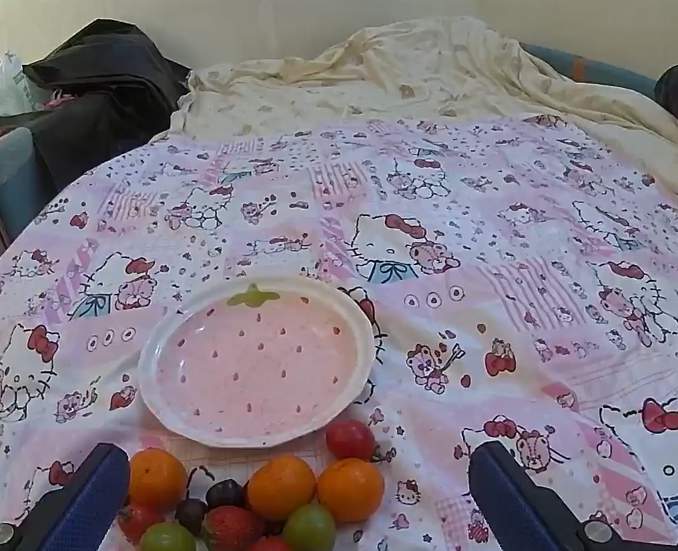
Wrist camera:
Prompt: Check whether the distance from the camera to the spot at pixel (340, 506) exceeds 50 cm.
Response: No

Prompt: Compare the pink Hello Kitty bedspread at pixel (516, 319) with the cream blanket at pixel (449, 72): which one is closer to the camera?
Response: The pink Hello Kitty bedspread

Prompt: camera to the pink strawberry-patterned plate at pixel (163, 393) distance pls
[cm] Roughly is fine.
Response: 30 cm

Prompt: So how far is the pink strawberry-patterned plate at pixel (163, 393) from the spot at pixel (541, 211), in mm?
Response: 502 mm

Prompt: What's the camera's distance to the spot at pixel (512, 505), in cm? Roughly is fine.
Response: 8 cm

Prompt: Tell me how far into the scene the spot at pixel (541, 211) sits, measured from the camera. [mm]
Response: 508 mm

